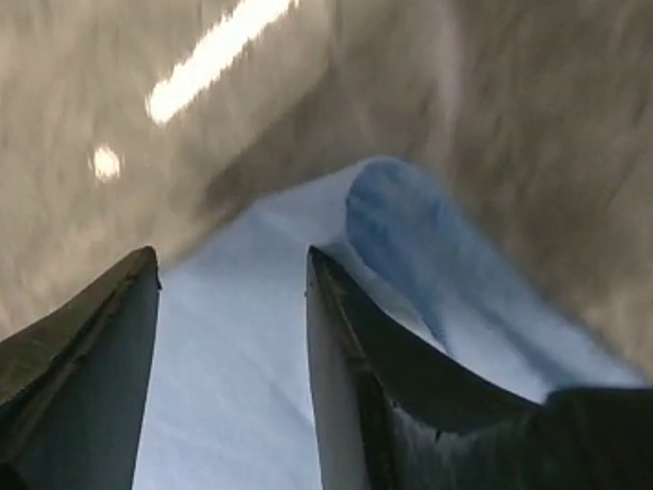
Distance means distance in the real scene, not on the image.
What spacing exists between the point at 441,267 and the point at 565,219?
2.5 centimetres

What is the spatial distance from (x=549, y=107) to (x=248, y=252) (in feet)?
0.23

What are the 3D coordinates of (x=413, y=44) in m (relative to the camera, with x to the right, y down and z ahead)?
(0.014, -0.033, 0.118)

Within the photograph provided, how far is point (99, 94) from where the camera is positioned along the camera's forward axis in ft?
0.48

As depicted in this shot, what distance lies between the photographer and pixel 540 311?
14.1 centimetres

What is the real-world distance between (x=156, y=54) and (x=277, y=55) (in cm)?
2.6

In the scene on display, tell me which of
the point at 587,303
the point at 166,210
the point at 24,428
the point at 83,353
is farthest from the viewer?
the point at 166,210

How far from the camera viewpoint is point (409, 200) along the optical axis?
0.14m

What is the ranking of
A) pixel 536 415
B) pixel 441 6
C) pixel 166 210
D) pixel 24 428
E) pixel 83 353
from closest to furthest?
pixel 536 415, pixel 24 428, pixel 83 353, pixel 441 6, pixel 166 210

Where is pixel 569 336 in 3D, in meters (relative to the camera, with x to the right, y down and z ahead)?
(0.045, 0.017, 0.142)

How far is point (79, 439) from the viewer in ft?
0.29

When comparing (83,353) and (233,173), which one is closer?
(83,353)

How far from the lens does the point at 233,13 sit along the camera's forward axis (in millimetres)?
125

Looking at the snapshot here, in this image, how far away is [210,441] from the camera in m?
0.20

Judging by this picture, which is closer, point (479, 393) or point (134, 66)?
point (479, 393)

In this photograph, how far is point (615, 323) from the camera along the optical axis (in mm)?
137

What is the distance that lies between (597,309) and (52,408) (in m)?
0.10

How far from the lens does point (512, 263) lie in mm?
137

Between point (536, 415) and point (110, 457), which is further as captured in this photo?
point (110, 457)

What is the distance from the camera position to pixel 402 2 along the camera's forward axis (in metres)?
0.12

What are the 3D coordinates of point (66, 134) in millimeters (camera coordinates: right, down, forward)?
(-58, -25, 155)

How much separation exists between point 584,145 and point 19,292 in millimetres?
150

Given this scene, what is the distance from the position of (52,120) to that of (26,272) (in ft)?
0.17
